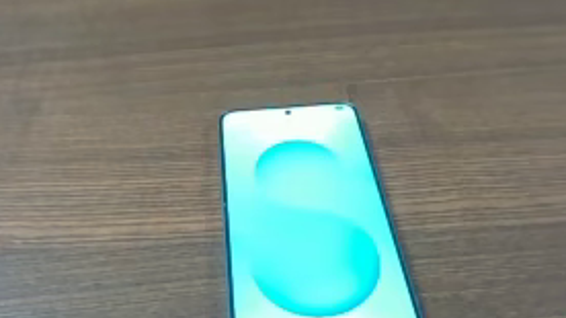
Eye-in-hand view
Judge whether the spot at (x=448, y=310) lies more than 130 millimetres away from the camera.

Yes.

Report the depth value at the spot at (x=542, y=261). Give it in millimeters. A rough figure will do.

The spot at (x=542, y=261) sits 277 millimetres from the camera.

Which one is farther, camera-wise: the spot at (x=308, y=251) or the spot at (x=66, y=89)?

Comparing the spot at (x=66, y=89) and the spot at (x=308, y=251), the more distant object is the spot at (x=66, y=89).

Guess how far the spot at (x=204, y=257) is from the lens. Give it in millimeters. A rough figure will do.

The depth of the spot at (x=204, y=257) is 275 millimetres.

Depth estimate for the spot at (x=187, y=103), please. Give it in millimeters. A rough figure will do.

As far as I can tell, the spot at (x=187, y=103) is 344 millimetres from the camera.

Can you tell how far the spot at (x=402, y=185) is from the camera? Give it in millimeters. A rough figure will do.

The z-distance from the camera to the spot at (x=402, y=185) is 306 millimetres.

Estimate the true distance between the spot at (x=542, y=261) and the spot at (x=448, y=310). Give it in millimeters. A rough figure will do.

The 3D distance between the spot at (x=542, y=261) and the spot at (x=448, y=310) comes to 48 millimetres.

